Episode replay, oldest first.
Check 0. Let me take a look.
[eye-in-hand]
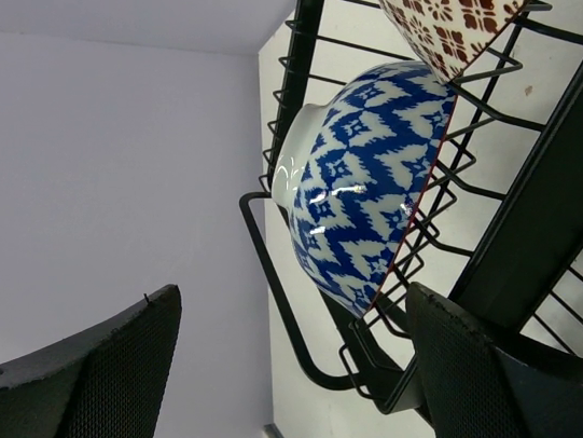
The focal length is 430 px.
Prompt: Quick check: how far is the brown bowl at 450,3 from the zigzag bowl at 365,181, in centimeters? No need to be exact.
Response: roughly 6 cm

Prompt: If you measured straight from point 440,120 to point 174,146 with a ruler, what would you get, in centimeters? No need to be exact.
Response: roughly 69 cm

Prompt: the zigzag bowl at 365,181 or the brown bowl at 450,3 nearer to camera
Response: the brown bowl

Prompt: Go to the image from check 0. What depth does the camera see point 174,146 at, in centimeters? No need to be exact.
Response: roughly 78 cm

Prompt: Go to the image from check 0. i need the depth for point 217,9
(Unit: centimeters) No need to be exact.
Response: roughly 62 cm

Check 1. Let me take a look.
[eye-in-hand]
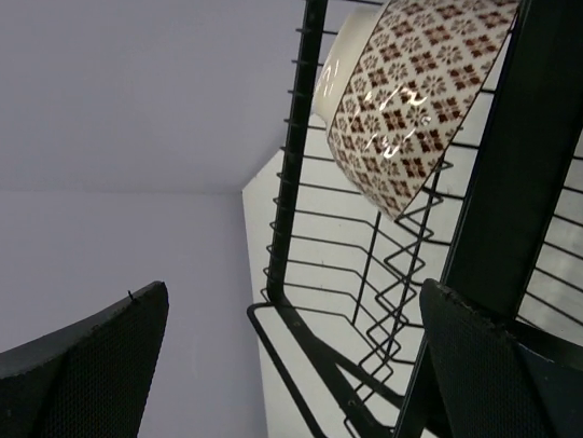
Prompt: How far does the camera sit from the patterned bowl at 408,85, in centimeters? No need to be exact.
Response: roughly 17 cm

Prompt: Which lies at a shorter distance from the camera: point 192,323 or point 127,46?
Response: point 127,46

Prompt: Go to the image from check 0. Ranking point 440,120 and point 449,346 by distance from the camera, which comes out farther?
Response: point 440,120

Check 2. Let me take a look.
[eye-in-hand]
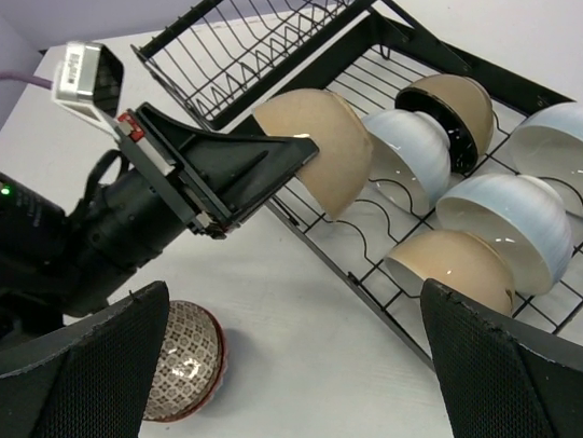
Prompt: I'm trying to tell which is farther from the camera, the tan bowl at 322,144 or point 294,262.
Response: point 294,262

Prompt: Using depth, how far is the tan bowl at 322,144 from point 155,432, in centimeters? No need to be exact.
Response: roughly 36 cm

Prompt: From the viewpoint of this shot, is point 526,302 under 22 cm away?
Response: no

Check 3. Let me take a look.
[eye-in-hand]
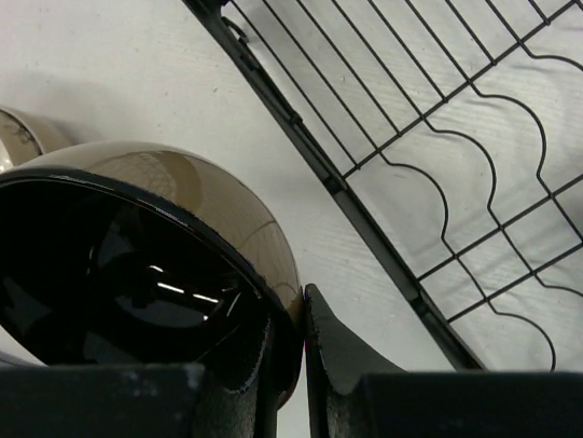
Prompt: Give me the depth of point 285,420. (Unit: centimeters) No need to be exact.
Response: roughly 37 cm

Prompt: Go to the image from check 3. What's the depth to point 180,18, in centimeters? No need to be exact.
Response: roughly 34 cm

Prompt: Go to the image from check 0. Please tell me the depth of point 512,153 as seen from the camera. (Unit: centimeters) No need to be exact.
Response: roughly 27 cm

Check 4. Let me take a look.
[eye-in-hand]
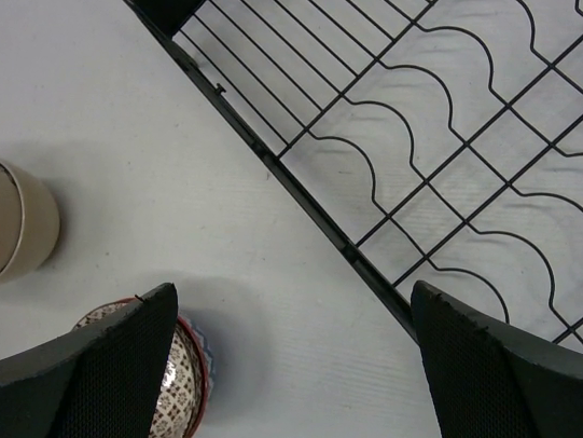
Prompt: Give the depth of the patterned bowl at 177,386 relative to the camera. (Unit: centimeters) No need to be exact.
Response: roughly 28 cm

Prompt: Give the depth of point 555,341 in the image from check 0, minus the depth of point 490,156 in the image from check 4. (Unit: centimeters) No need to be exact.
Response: -5 cm

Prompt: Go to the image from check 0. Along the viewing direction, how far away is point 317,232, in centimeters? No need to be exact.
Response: roughly 16 cm

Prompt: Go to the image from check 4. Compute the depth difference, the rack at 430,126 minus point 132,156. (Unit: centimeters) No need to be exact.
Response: roughly -9 cm

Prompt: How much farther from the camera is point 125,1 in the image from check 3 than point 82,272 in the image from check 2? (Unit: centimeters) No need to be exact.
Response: 7 cm

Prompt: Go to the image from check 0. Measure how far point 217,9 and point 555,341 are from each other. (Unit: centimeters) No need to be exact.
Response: roughly 59 cm

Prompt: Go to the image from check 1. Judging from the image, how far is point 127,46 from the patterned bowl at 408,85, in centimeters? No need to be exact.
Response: roughly 37 cm

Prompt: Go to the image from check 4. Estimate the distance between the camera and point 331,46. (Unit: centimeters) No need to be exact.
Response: roughly 33 cm

